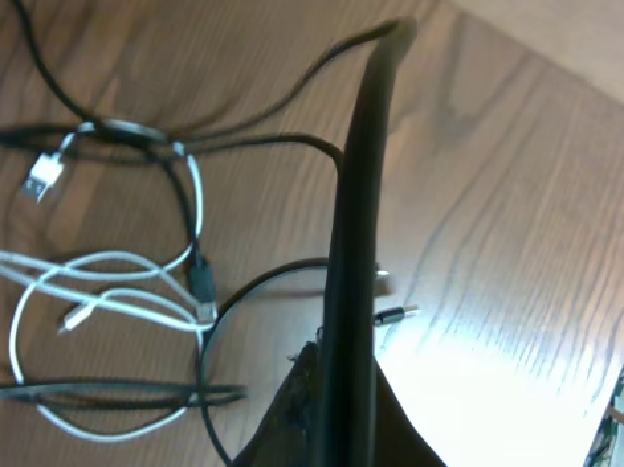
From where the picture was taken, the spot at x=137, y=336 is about 29.5 cm away.
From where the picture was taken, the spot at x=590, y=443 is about 36.7 cm away.
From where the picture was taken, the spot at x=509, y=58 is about 32.9 cm away.
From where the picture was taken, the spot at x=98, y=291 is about 28.9 cm away.
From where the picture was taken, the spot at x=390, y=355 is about 32.8 cm away.
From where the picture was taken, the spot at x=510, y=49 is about 32.8 cm away.
